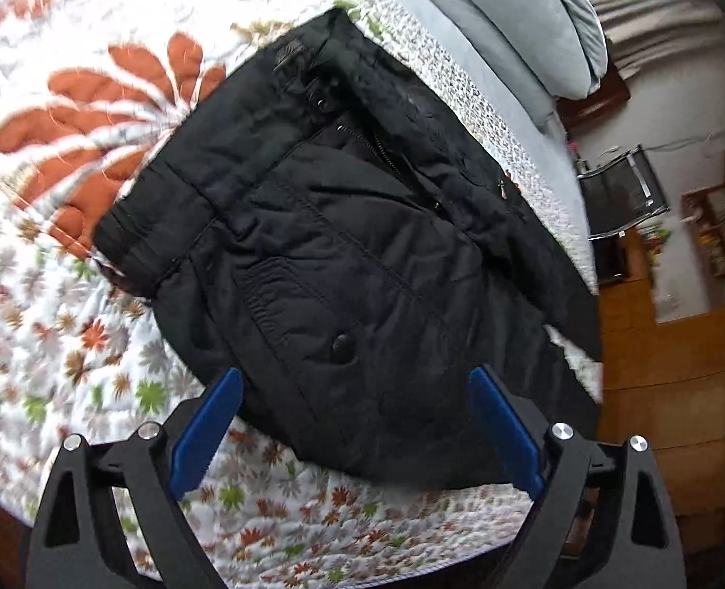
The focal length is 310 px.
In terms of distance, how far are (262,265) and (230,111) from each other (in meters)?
0.086

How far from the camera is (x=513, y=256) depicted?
320mm

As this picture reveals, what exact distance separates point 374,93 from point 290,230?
6.01 inches

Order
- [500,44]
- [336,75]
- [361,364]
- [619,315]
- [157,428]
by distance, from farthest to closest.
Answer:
[619,315] → [500,44] → [336,75] → [361,364] → [157,428]

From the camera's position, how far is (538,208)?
53.4 cm

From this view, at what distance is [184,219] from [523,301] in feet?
1.178

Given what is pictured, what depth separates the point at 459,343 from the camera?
21.2 centimetres

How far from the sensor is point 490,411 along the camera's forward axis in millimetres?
87

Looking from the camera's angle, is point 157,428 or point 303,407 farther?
point 303,407

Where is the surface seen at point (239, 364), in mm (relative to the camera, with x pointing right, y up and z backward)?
(-53, -30, -122)

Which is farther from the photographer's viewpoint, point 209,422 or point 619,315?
point 619,315

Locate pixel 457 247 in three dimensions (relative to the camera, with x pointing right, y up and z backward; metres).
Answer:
(0.076, 0.037, -0.234)

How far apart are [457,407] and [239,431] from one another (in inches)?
5.83

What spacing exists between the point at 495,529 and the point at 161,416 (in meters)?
0.379

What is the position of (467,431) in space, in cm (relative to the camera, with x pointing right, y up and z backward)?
(8.0, -10.4, -20.8)

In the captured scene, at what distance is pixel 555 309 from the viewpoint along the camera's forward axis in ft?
1.336

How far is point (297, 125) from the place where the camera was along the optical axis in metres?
0.161

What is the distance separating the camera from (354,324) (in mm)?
158

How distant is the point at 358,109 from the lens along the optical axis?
0.676 ft

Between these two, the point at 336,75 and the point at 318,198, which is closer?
the point at 318,198

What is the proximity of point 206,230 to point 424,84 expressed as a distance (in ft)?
1.078

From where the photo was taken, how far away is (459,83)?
0.447 metres

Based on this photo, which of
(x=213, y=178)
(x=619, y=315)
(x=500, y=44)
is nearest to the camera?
(x=213, y=178)
